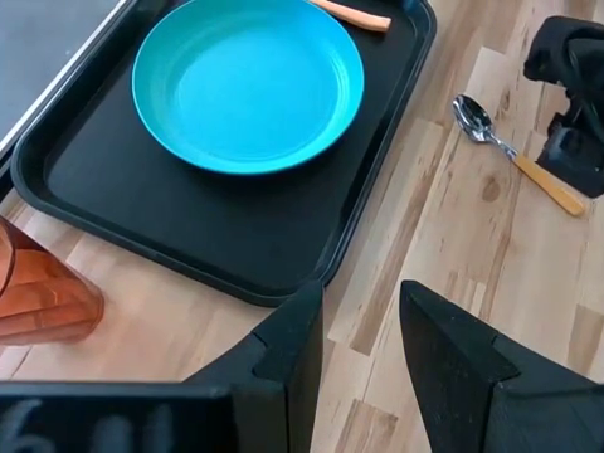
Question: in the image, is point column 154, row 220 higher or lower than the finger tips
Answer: higher

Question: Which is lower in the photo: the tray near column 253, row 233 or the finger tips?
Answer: the finger tips

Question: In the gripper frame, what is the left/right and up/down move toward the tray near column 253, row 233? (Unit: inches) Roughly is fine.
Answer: 4 left, 4 down

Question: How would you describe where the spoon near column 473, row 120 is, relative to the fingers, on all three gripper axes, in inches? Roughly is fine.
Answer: 6 right, 1 up, 16 forward

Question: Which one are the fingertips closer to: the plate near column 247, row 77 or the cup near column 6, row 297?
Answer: cup

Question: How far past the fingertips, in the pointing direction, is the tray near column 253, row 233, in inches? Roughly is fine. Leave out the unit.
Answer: 12

